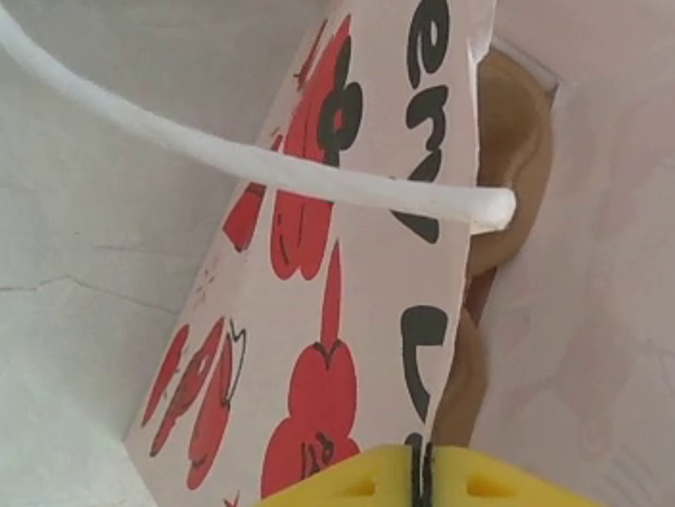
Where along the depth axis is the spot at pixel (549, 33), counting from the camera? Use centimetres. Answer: 30.1 centimeters
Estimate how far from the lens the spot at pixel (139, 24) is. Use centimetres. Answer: 33.1 centimeters
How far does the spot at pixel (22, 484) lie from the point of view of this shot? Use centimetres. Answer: 30.3 centimeters
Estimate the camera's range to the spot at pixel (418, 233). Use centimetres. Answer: 9.6 centimeters
